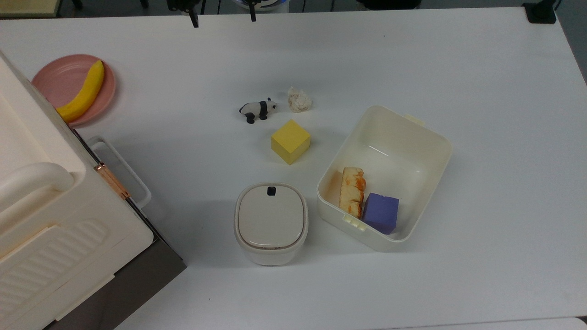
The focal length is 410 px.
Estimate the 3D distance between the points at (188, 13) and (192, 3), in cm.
2.9
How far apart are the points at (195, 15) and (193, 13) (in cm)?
1.0
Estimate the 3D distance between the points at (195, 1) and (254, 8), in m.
0.09
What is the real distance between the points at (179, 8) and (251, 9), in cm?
10.8
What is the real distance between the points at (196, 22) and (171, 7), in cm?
5.4
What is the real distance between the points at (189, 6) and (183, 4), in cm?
1.1
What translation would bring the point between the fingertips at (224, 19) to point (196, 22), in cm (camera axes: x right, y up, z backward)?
-4.2, -0.7, 0.8
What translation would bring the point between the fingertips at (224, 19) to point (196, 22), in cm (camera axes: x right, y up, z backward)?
-4.2, -0.8, 0.9
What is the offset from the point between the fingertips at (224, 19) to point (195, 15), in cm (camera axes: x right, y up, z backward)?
-4.3, 0.2, 1.3
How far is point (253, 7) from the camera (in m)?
0.63
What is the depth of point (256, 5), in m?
0.63
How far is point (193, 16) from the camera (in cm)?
63.6
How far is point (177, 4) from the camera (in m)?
0.61
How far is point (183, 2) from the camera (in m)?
0.61
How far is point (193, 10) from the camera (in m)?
0.64
